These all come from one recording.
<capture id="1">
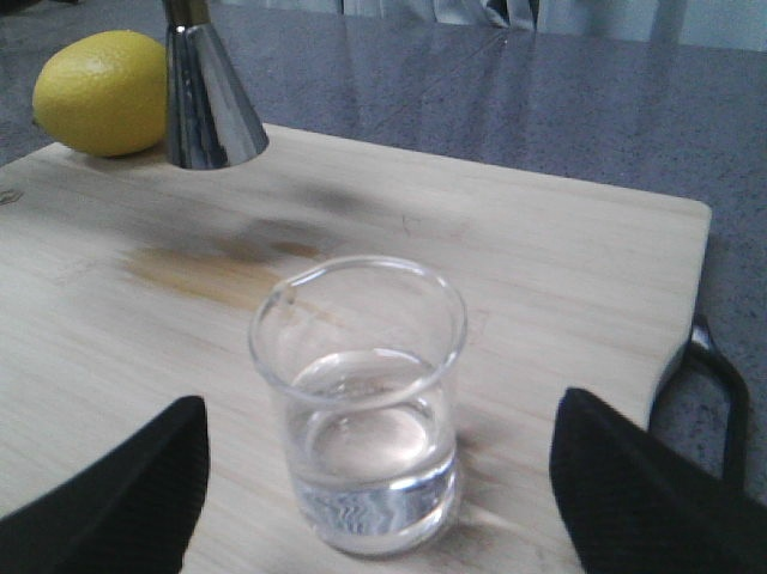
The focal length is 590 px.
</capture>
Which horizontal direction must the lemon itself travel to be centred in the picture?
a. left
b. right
b
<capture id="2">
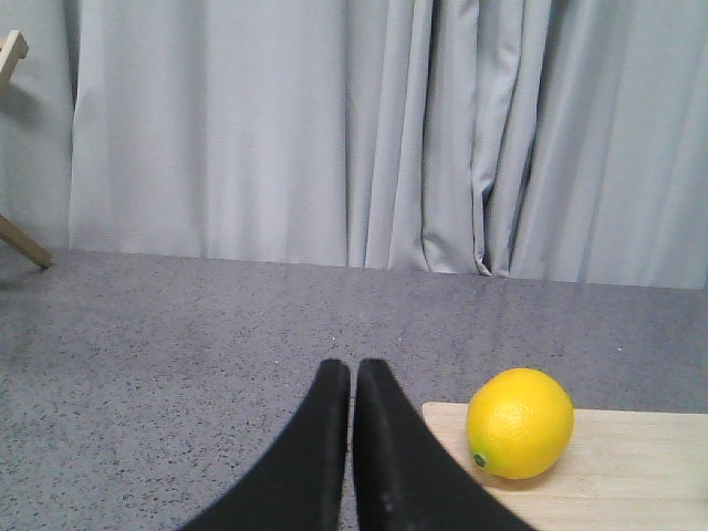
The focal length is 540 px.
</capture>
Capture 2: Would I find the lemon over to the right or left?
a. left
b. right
b
